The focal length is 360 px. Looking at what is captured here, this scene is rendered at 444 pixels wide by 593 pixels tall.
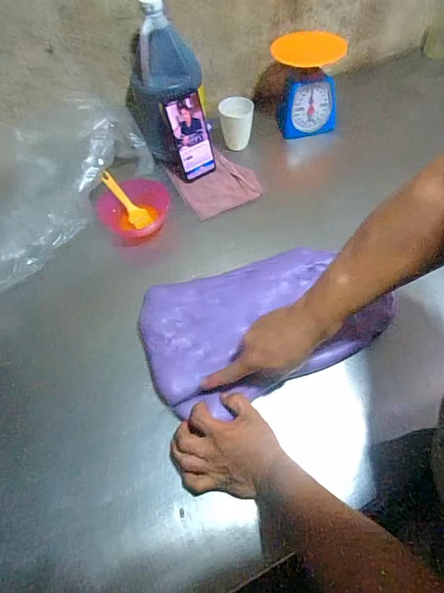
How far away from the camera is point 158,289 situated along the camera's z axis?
0.626m

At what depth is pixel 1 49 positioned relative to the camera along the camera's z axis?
0.654 metres

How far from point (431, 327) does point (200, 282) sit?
408mm

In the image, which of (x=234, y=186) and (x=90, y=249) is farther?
(x=234, y=186)

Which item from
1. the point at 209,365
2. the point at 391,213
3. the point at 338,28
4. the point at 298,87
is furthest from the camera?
the point at 338,28

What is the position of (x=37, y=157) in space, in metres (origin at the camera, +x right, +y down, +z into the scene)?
(-0.361, -0.271, 0.712)

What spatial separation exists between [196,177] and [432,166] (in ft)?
1.755

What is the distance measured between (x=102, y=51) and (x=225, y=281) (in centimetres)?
53.7

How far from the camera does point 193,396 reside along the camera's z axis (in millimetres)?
536

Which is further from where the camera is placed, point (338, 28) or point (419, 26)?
point (419, 26)

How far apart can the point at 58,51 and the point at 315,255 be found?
624mm

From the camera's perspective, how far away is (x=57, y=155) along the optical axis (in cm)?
70.5

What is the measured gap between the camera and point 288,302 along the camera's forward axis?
23.94 inches

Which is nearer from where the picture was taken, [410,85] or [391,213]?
[391,213]

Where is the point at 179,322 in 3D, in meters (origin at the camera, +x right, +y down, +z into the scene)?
(-0.069, 0.043, 0.593)

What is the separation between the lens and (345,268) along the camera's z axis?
1.407 feet

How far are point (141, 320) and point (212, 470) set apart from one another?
0.842 ft

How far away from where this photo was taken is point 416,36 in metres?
1.051

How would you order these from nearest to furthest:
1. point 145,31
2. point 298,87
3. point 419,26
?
point 145,31 < point 298,87 < point 419,26

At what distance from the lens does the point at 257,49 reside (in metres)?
0.873

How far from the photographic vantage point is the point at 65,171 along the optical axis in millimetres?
702

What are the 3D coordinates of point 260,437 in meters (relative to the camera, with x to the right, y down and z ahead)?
(0.049, 0.182, 0.468)

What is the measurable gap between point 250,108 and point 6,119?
496mm
